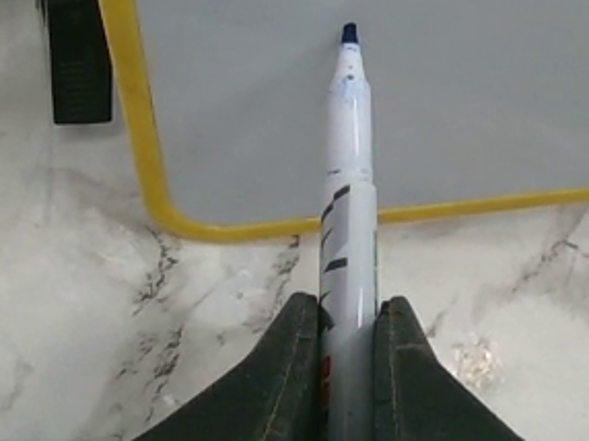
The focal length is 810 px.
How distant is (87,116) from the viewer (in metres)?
0.19

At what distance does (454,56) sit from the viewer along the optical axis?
0.542 ft

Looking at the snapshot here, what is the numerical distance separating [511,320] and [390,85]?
0.332 ft

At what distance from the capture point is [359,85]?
0.15 m

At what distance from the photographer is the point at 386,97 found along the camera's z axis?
173mm

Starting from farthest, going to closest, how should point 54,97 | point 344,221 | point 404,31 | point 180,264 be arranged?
point 180,264
point 54,97
point 404,31
point 344,221

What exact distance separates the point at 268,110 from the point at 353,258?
49 mm

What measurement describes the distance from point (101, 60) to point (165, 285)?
0.06 m

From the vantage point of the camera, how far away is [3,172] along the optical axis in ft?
0.65

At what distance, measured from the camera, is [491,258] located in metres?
0.24

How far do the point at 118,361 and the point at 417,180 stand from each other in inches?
3.33

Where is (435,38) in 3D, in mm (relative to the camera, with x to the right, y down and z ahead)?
(29, -37, 160)

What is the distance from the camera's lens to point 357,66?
15.2cm

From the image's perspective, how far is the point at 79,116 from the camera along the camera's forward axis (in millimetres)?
190

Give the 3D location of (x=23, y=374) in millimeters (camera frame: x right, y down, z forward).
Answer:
(-61, 35, 190)

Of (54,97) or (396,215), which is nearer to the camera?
(54,97)

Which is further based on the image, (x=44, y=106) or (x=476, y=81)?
(x=44, y=106)

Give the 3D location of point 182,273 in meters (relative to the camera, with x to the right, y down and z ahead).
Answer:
(-0.028, 0.013, 0.207)

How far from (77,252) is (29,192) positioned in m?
0.02

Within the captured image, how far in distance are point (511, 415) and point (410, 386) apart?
146mm

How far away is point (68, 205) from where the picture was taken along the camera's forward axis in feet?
0.66

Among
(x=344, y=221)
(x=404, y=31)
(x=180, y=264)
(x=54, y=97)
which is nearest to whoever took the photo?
(x=344, y=221)
